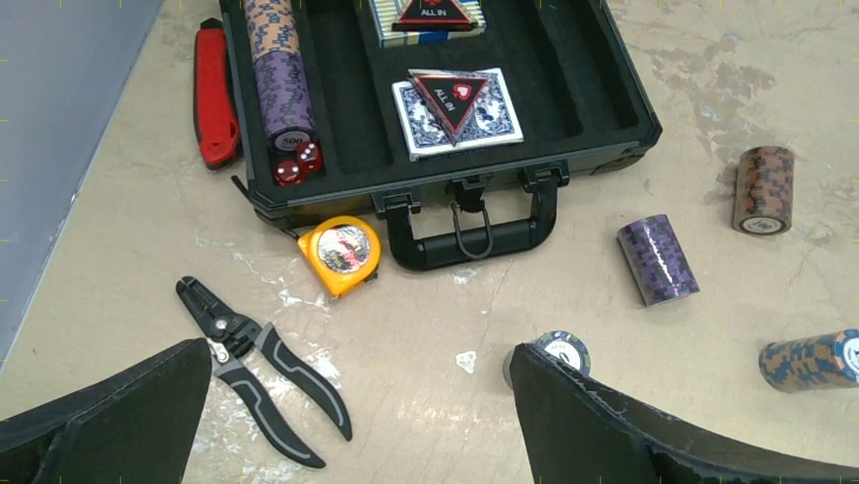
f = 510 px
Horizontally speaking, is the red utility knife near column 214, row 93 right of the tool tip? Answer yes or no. no
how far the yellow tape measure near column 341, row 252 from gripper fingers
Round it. ~25 cm
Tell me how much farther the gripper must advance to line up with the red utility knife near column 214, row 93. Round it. ~31 cm
